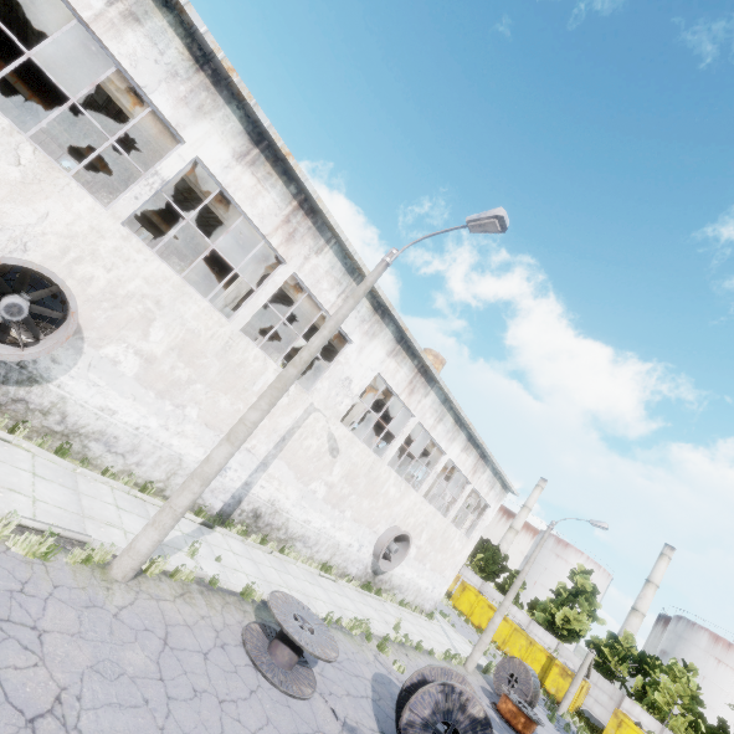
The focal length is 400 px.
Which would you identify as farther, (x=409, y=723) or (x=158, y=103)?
(x=158, y=103)

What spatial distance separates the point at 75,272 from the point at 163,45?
18.7ft

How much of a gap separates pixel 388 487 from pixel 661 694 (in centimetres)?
3637

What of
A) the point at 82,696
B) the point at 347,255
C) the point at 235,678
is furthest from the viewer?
the point at 347,255

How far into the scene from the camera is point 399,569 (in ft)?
72.1

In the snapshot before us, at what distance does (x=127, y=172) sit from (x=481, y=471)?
28.4m

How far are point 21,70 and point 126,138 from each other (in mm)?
6596

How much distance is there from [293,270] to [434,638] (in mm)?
20528

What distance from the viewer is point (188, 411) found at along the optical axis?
12188 mm

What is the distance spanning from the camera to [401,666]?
1349cm

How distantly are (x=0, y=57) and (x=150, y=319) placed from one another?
20.8 metres

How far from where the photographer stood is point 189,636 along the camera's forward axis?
7603mm

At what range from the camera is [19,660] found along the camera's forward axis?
499 centimetres

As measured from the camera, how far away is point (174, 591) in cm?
855

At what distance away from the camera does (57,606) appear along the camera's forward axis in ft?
20.0

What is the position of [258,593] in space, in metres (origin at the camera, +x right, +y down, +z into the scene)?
(-2.96, 6.21, 11.03)

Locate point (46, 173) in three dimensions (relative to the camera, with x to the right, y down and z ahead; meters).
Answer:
(-6.97, -4.22, 8.76)

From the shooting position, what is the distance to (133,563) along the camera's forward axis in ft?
25.2

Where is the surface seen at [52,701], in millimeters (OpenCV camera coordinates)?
(-3734, 3973, 4836)

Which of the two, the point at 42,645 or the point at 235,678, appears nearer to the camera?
the point at 42,645

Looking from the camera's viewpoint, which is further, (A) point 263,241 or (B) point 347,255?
(B) point 347,255

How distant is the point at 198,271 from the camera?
93.3 feet

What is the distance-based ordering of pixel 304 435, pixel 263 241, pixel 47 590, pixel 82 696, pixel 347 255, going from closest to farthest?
pixel 82 696, pixel 47 590, pixel 263 241, pixel 347 255, pixel 304 435
